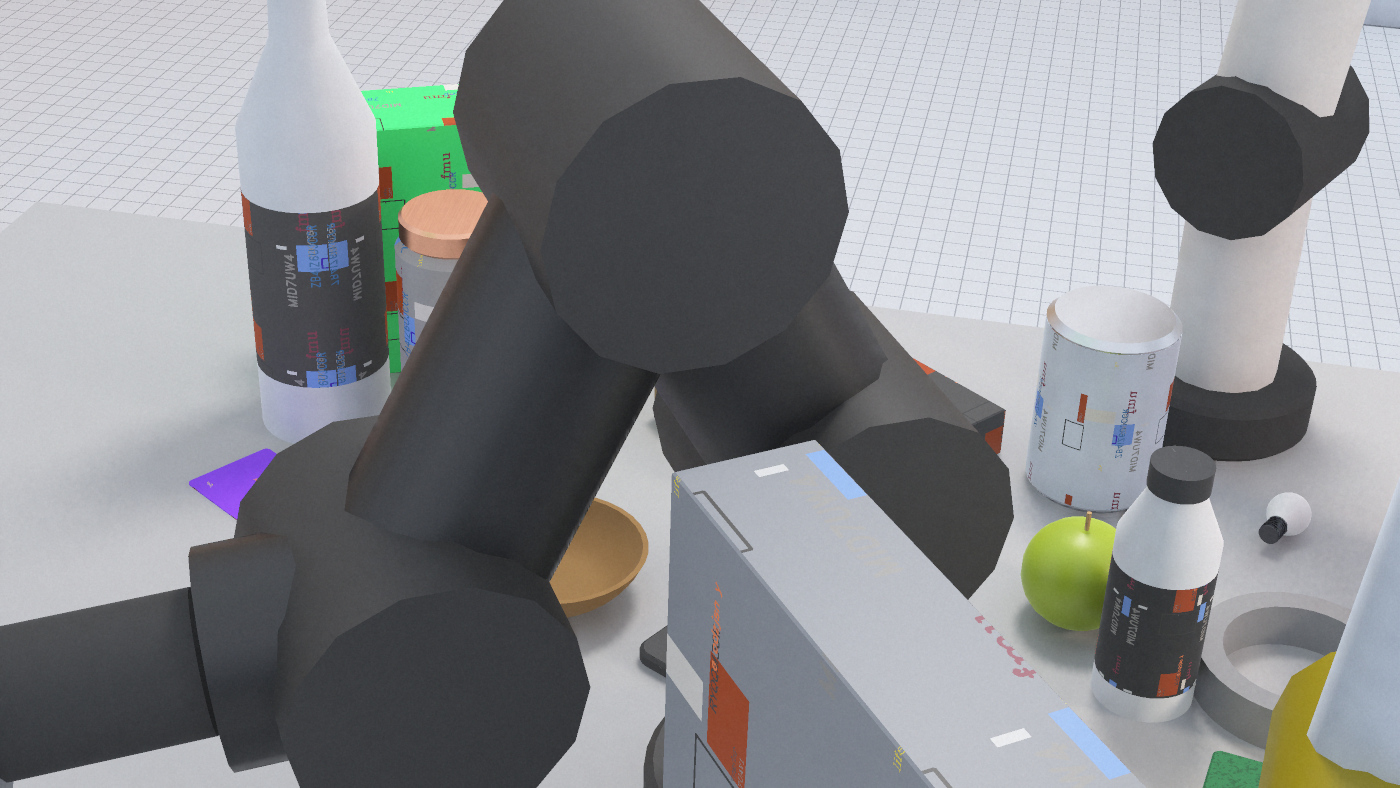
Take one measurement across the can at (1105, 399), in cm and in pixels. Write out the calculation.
Real size ≈ 7.2 cm
Edges: (1036, 390), (1168, 408)
Size in the image = sqrt((1168 - 1036)^2 + (408 - 390)^2) = 133 px
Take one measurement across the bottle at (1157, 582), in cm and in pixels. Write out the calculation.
Real size ≈ 4.9 cm
Edges: (1108, 573), (1213, 593)
Size in the image = sqrt((1213 - 1108)^2 + (593 - 573)^2) = 107 px
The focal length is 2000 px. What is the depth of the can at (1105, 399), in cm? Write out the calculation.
Depth = focal length * real size / size in the image = 2000 * 7.2 / 133 = 108.3 cm
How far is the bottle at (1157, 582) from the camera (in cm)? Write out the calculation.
Depth = focal length * real size / size in the image = 2000 * 4.9 / 107 = 91.6 cm
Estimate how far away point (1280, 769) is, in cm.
68.7
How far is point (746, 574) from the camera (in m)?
0.571
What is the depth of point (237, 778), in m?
0.917
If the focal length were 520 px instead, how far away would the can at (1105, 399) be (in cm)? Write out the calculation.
Depth = focal length * real size / size in the image = 520 * 7.2 / 133 = 28.2 cm
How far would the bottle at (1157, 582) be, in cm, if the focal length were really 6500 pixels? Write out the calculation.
Depth = focal length * real size / size in the image = 6500 * 4.9 / 107 = 297.7 cm
